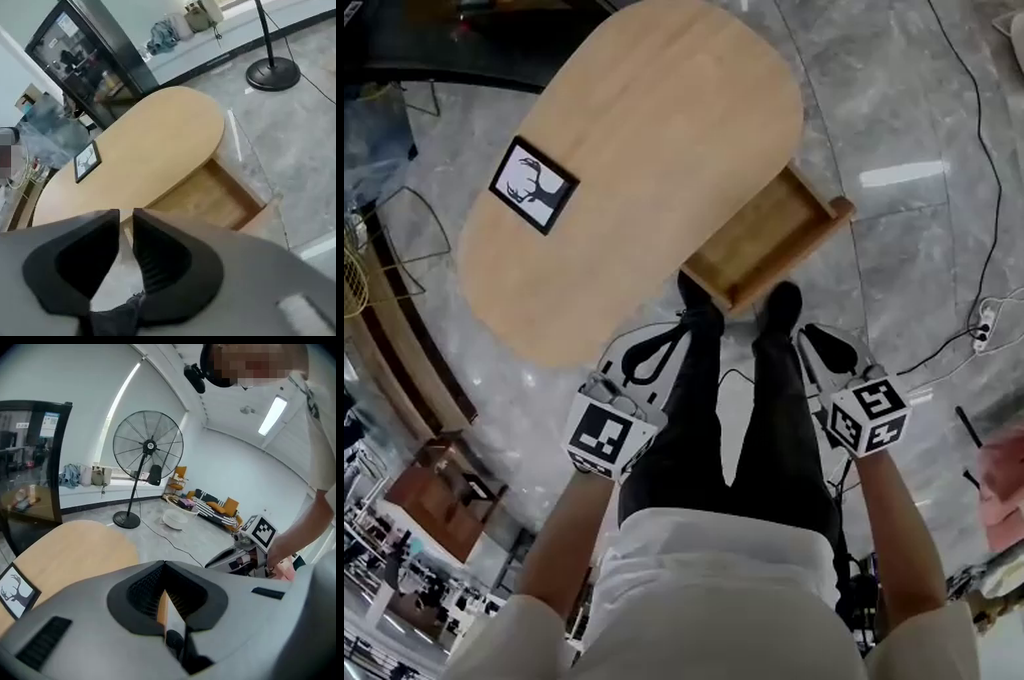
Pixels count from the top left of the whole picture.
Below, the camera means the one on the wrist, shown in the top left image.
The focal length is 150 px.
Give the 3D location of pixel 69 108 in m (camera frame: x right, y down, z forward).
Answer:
(-0.896, -0.528, 1.122)

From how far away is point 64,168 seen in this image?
2.384 ft

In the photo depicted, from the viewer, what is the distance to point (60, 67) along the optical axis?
51.6 cm

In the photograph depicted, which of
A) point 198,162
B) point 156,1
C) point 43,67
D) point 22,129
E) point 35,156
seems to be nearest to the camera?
point 198,162

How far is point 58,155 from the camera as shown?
142.5 centimetres

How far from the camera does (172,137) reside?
49.4 centimetres

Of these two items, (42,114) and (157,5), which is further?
(42,114)

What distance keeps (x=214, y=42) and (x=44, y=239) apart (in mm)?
1594

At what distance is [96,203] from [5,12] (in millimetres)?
2130

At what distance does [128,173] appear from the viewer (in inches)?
19.62

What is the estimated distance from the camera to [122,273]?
0.763 metres

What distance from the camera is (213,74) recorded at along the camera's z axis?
1280 millimetres

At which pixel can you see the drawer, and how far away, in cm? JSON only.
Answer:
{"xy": [207, 194], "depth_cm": 48.1}

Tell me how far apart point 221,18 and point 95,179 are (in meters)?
1.503

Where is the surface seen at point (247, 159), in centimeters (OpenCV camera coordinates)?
(42.6, -3.0, 81.8)

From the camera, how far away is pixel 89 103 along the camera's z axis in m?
0.733

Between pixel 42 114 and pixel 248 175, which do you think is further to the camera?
pixel 42 114

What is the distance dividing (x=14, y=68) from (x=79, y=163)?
1.620 metres
